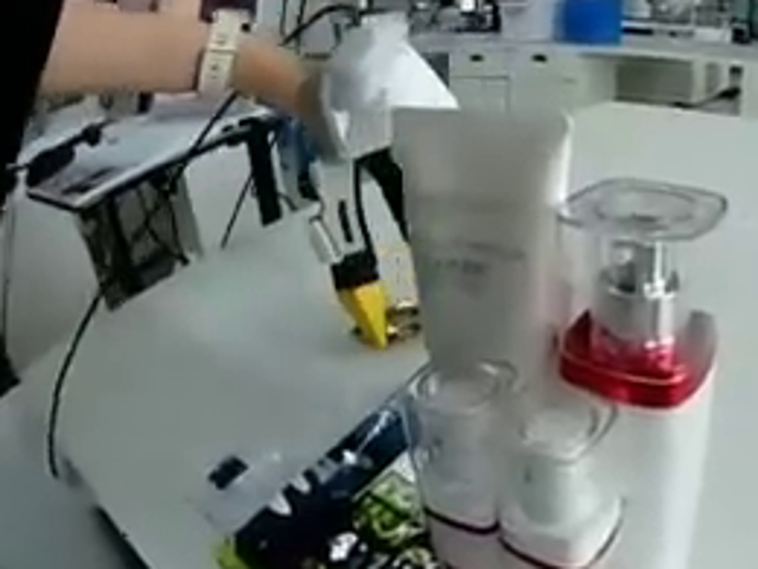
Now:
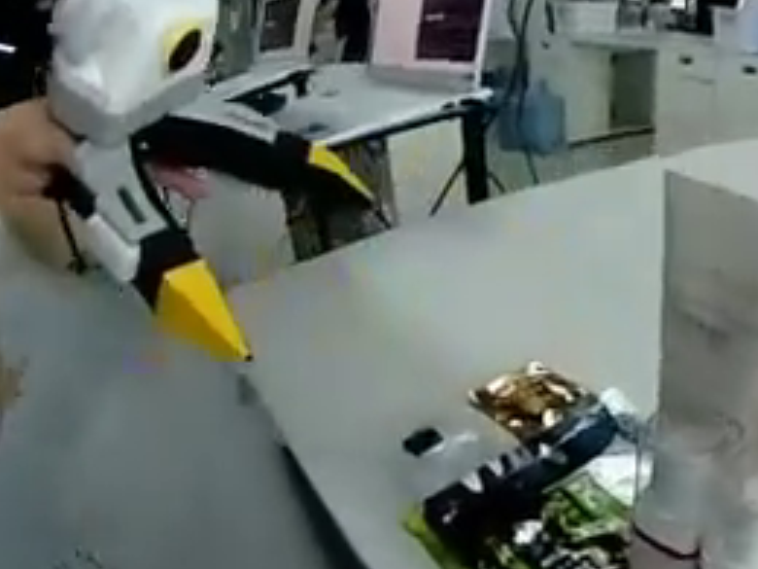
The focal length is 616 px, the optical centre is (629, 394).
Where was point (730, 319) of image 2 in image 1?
[480, 247]
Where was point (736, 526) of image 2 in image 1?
[530, 480]
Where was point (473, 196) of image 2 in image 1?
[266, 219]
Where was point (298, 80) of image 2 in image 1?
[91, 134]
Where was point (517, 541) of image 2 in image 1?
[334, 558]
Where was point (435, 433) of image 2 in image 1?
[240, 461]
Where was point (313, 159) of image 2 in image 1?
moved
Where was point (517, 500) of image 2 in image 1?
[327, 514]
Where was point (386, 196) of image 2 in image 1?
[185, 240]
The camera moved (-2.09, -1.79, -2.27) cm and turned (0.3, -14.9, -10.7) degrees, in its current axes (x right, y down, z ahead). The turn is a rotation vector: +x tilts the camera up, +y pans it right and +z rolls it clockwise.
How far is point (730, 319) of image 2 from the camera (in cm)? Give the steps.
Match in image 1: (480, 247)
Lens distortion: small
Corrected for the turn = (480, 247) rotated by (-0.3, 14.9, 10.7) degrees = (671, 244)
Parallax in y = 244 - 319 = -75 px
Pixels from centre = 244 - 394 = -150 px
Depth = (focal length * move down - pixels from centre * move ahead) / parallax = (616 * (-1.79) - (-150) * (-2.27)) / (-75) = (-1102.64 - 340.5) / (-75) = -1443.14 / (-75) = 19.2 cm
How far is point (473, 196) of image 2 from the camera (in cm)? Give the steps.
Match in image 1: (266, 219)
Lens distortion: too large to triangulate
Depth ≈ 90.2 cm
